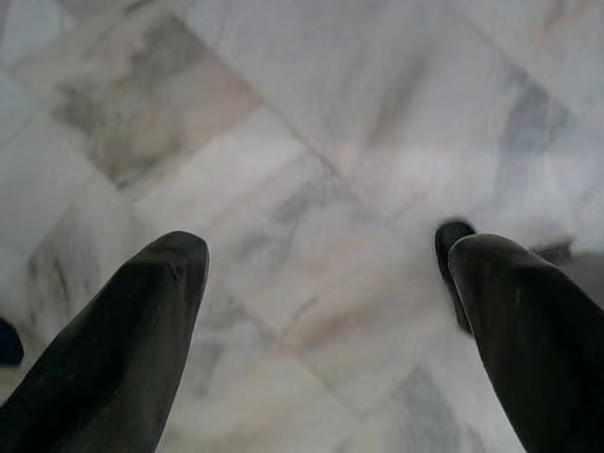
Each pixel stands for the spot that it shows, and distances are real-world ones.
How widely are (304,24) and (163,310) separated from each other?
698 millimetres

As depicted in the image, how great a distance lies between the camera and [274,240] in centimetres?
67.7

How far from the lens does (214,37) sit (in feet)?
2.257

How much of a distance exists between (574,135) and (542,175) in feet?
0.256

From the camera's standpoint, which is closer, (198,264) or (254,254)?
(198,264)

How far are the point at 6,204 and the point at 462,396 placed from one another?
951 mm

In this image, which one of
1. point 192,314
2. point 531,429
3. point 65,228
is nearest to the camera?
point 531,429

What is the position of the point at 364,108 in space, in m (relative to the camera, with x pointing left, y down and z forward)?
(-0.099, -0.202, 0.650)

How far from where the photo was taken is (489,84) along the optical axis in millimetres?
624

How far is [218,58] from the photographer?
27.05 inches

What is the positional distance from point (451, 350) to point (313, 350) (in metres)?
0.231

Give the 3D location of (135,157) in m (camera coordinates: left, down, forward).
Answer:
(0.320, -0.131, 0.716)

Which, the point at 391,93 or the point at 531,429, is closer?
the point at 531,429

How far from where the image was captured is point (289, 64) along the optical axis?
0.667m

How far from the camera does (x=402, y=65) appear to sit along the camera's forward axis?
2.102 ft

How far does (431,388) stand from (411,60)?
1.802 feet

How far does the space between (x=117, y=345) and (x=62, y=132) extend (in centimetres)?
85.7

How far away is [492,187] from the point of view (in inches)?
24.69

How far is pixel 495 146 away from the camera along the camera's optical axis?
2.051ft

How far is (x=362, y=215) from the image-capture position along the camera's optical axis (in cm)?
65.4

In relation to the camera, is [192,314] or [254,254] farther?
[254,254]

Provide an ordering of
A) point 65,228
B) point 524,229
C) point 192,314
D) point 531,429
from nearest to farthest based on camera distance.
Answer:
point 531,429, point 192,314, point 524,229, point 65,228

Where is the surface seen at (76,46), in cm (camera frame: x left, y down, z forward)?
(45.2, -35.6, 75.2)
